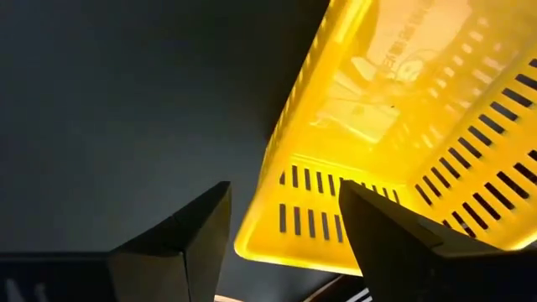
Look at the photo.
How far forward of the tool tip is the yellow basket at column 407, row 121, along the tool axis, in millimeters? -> Roughly 40 mm.
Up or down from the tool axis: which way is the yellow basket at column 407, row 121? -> The gripper should go up.
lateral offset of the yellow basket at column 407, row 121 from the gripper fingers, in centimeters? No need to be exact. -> About 6 cm to the right.
